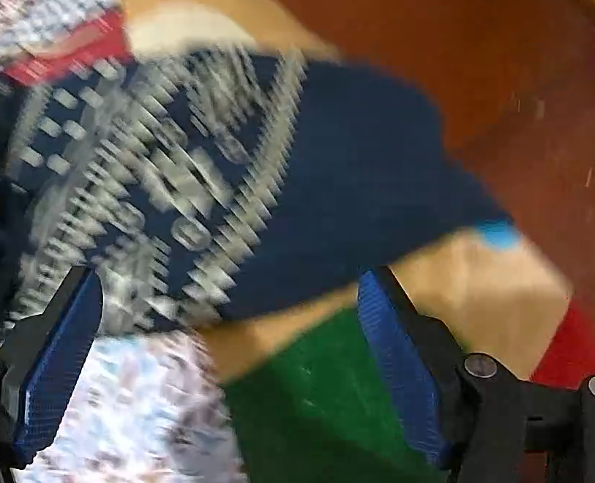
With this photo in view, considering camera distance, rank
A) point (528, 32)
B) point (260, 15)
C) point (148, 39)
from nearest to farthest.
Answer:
1. point (148, 39)
2. point (260, 15)
3. point (528, 32)

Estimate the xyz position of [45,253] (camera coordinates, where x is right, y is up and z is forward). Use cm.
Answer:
(-11.3, -0.9, 18.2)

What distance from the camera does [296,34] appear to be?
28.3 cm

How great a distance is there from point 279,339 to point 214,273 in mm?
36

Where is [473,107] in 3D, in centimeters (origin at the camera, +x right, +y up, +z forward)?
(34.4, 23.9, 78.8)

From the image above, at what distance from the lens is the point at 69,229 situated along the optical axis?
184mm

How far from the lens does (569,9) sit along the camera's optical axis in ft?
2.663

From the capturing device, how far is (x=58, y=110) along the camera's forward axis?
0.210m

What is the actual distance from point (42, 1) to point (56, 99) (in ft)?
0.628

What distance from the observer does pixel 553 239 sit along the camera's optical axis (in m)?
0.695

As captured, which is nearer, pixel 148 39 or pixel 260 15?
pixel 148 39

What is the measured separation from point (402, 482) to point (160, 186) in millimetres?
157

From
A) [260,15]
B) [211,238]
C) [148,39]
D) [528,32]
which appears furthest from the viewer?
[528,32]

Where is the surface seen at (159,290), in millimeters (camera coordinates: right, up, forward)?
(-53, -20, 170)

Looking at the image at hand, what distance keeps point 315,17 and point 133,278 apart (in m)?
0.902

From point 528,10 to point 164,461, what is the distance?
1.068 meters

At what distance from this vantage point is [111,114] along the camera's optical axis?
0.202 m

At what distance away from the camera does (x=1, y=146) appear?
0.206 metres

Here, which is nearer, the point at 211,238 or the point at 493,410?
the point at 493,410

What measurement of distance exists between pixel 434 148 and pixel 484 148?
2.040 feet

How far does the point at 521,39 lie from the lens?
812 millimetres

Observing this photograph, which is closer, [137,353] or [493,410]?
[493,410]

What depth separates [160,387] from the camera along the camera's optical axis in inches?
6.02
